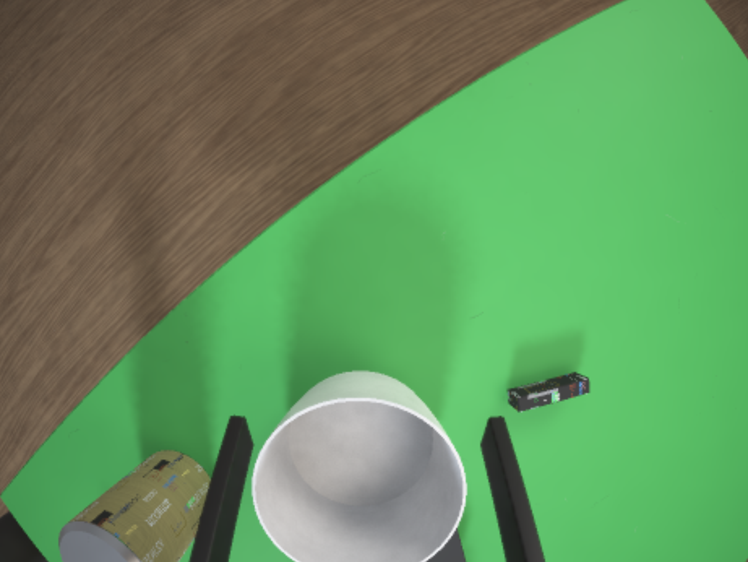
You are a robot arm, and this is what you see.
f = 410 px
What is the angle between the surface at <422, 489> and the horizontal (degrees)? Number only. 85
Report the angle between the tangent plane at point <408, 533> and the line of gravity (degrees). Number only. 2
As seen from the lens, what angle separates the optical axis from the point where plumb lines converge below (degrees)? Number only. 1
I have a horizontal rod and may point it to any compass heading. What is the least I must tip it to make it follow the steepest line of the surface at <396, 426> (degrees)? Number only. 0
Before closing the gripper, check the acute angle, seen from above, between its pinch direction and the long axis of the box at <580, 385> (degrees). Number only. 11
